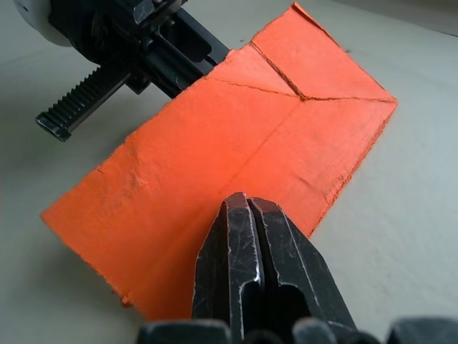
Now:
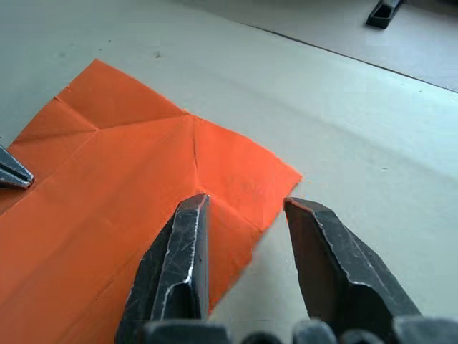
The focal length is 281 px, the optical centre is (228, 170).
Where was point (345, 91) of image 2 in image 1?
out of view
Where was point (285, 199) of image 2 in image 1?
on the gripper
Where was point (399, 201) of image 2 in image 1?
out of view
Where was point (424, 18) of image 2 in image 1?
out of view
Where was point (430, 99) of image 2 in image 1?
out of view
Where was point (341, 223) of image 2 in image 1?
on the gripper
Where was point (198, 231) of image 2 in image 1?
on the gripper
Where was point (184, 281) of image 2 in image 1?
on the gripper
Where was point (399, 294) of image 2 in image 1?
on the gripper
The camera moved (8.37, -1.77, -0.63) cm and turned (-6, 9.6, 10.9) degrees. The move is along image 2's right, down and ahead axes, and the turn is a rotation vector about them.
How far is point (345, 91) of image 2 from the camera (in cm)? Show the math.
In image 1: out of view, so can't triangulate
Estimated depth ≈ 14.8 cm
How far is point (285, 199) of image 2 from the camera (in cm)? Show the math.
In image 1: it moves with the camera, so can't triangulate
Estimated depth ≈ 11.0 cm
